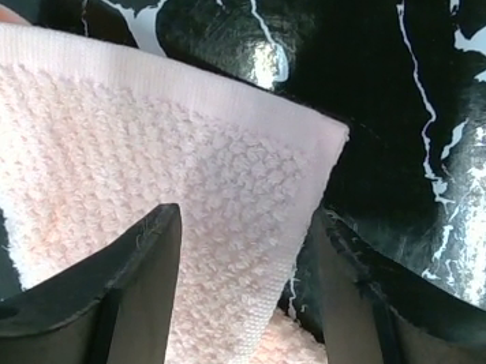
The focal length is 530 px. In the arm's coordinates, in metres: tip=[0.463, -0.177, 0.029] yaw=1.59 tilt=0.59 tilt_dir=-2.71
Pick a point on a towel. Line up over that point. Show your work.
Towel: at (94, 132)
Where the gripper would land: (248, 217)
Offset right in the image ≈ -0.047 m
Offset up in the image ≈ 0.022 m
Image right, in the arm's axes = (cos(yaw), sin(yaw)) = (cos(1.59), sin(1.59)) = (-0.019, 1.000)
Image up, in the arm's axes = (-sin(yaw), cos(yaw)) = (-1.000, -0.019)
Move = offset right × image right + offset up × image up = -0.047 × (-0.019, 1.000) + 0.022 × (-1.000, -0.019) = (-0.021, -0.047) m
New position = tip + move = (0.463, -0.177) + (-0.021, -0.047) = (0.442, -0.224) m
Length of the move = √((-0.021)² + (-0.047)²) = 0.051 m
Already lined up (within 0.02 m)? 0.051 ≥ 0.02, so no
